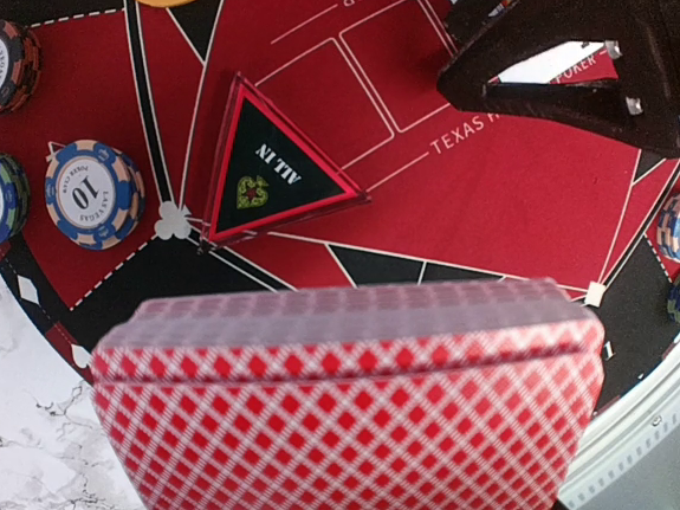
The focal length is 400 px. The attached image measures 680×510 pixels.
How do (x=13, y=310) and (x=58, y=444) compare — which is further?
(x=58, y=444)

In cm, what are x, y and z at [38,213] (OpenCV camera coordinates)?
(-13.4, -1.9, 14.2)

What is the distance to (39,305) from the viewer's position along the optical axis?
0.155 meters

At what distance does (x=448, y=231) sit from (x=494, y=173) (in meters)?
0.032

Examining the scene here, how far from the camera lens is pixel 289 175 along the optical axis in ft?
0.477

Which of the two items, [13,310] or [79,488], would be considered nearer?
[13,310]

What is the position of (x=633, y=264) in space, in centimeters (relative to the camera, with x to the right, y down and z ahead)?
(16.0, 0.4, 17.8)

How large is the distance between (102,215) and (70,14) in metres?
0.087

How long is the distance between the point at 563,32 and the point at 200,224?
13.9 cm

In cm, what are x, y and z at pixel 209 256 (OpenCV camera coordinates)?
(-5.3, 0.0, 15.7)

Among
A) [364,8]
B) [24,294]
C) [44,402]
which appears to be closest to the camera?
[364,8]

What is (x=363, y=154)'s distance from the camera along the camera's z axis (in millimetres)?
150

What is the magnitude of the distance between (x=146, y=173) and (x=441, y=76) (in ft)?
0.378

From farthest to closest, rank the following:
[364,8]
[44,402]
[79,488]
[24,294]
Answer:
1. [79,488]
2. [44,402]
3. [24,294]
4. [364,8]

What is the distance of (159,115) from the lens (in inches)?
5.40

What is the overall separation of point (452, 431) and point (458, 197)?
130 millimetres

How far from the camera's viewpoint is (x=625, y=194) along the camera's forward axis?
0.540 ft

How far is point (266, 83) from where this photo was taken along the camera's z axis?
0.138 meters

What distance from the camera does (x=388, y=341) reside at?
1.58 inches

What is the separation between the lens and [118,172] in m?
0.130

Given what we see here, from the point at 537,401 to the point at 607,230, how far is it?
0.172 meters

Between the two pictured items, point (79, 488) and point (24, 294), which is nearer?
point (24, 294)

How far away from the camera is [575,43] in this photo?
140 millimetres
